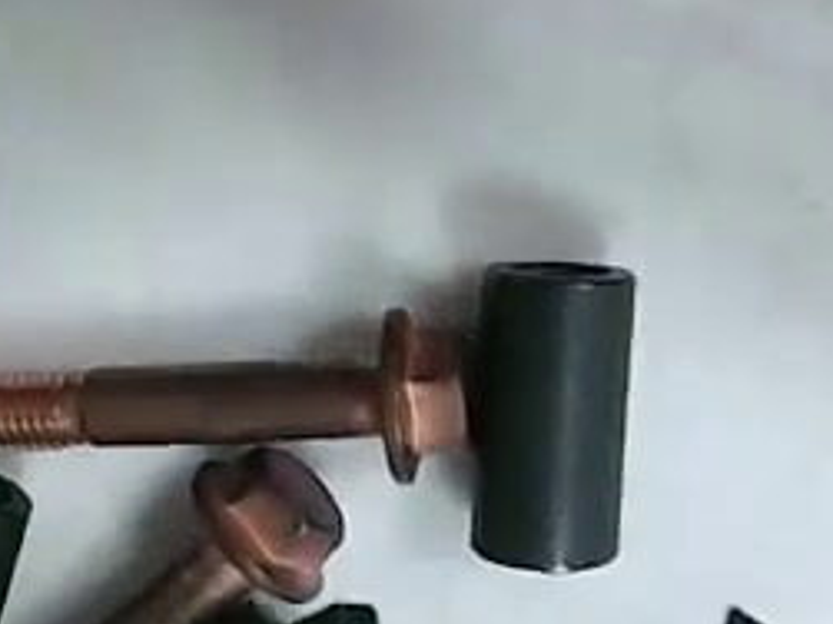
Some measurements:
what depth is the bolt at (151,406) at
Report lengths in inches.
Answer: ~6.9 in
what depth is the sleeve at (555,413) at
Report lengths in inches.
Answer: ~6.7 in
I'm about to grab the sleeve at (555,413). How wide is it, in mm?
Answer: ~18 mm
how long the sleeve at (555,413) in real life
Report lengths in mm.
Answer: ~35 mm
